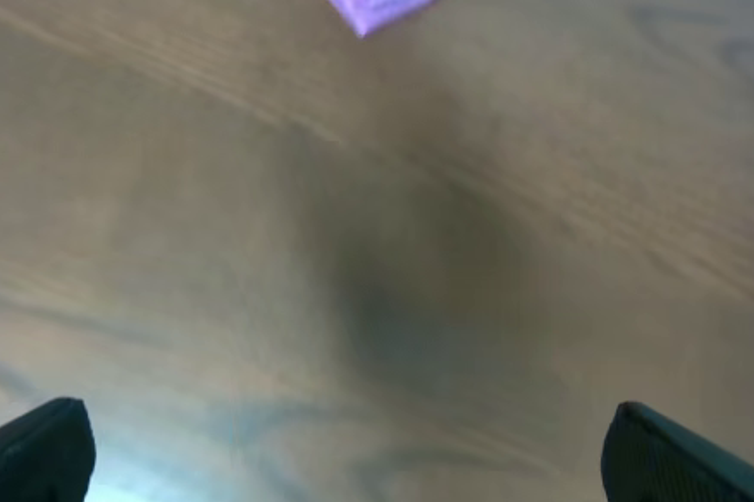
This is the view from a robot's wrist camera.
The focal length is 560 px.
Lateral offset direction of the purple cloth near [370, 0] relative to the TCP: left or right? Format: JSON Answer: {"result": "right"}
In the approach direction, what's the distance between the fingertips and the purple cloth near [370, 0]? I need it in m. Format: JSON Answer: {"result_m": 0.421}
